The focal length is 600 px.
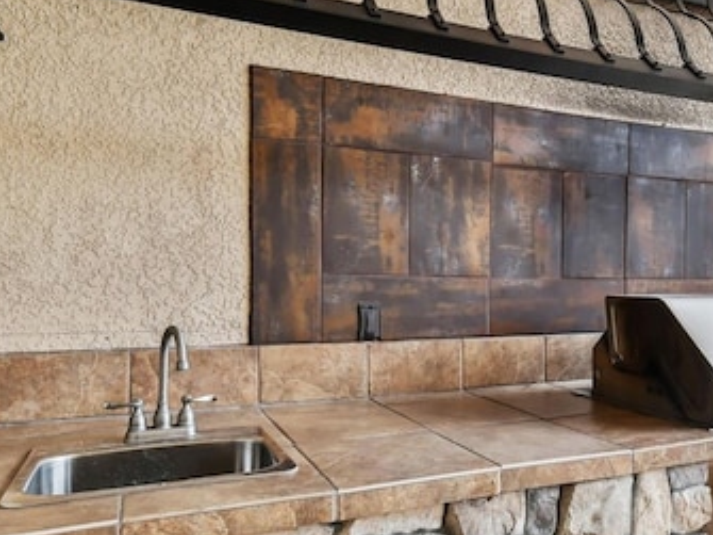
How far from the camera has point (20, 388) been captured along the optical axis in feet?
5.17

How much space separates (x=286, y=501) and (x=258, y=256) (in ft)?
2.89

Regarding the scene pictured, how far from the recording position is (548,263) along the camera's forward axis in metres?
2.09

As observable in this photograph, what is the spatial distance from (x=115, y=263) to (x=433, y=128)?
3.36 feet

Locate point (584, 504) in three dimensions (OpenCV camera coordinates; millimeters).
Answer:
(487, 504, 1224)

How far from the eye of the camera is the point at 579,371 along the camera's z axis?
2114mm

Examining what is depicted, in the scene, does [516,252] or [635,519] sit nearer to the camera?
[635,519]

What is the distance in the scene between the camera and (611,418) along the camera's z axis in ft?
5.14

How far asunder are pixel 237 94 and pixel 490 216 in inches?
34.7

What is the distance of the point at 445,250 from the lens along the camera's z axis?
1.96 meters

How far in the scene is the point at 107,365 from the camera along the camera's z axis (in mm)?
1632

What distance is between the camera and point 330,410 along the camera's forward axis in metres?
1.69

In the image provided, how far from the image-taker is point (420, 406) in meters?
1.75

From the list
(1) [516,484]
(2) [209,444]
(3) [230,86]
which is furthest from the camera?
(3) [230,86]

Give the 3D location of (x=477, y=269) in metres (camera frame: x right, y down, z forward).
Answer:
(0.41, 0.01, 2.00)

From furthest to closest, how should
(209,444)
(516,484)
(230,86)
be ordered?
(230,86) > (209,444) > (516,484)

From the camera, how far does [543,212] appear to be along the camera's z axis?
208 centimetres

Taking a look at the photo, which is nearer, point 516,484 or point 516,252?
point 516,484

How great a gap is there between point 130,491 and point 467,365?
1.16 m

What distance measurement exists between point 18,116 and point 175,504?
112cm

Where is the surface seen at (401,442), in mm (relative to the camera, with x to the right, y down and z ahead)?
(105, 397, 1349)

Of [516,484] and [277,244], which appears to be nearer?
[516,484]

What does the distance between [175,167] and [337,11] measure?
762 millimetres
